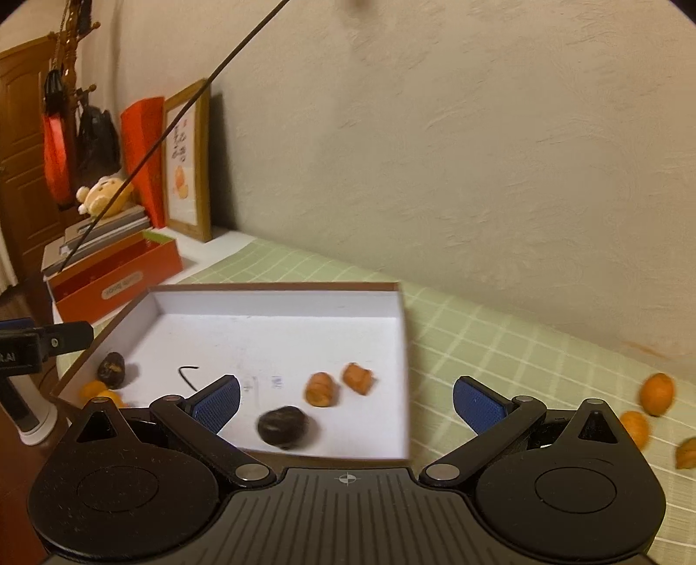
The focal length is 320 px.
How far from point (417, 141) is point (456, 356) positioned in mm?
258

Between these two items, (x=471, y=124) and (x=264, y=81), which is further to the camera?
(x=264, y=81)

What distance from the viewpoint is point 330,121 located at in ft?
1.379

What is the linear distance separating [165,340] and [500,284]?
0.418 m

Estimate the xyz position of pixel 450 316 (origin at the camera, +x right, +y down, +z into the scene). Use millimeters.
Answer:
(121, 17, 361)

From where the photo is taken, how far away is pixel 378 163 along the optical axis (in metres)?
0.408

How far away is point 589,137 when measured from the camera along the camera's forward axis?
226mm

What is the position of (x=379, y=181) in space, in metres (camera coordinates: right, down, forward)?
(0.047, -0.164, 0.420)

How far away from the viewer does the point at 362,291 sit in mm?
352

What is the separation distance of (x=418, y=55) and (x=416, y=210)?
0.671 ft

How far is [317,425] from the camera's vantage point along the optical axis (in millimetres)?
247

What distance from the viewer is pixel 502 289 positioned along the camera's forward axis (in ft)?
1.220

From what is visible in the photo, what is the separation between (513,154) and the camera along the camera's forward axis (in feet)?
0.960

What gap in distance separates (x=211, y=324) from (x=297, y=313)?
11.0cm

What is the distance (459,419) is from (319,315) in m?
0.195

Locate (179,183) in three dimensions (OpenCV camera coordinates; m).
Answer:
(-0.392, -0.279, 0.661)

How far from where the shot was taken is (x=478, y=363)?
0.965ft

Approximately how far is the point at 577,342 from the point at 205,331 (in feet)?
1.420

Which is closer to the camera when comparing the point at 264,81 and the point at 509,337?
the point at 509,337

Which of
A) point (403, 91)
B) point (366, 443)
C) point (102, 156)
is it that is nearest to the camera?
point (366, 443)

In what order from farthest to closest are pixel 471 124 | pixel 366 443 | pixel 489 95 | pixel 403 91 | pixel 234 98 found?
pixel 234 98 > pixel 403 91 > pixel 471 124 > pixel 489 95 > pixel 366 443

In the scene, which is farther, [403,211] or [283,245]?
[283,245]

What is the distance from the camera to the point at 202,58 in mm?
522
